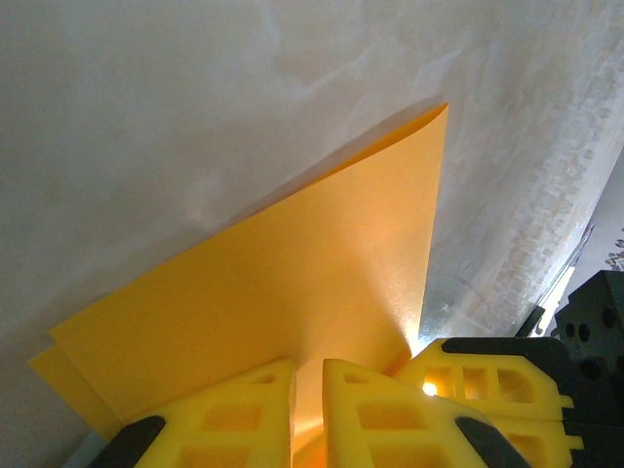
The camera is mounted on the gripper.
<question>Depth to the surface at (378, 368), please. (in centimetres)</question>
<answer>It's 13.9 centimetres away.</answer>
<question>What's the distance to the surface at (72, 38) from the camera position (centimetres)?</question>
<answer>3.9 centimetres or so.</answer>
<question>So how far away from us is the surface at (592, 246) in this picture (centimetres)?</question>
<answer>Its depth is about 59.5 centimetres.</answer>
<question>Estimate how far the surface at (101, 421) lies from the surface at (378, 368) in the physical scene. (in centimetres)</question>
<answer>Looks like 10.0 centimetres.</answer>
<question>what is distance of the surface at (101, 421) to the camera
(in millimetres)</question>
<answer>60 millimetres or so.</answer>
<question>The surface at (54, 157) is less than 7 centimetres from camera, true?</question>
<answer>Yes.</answer>
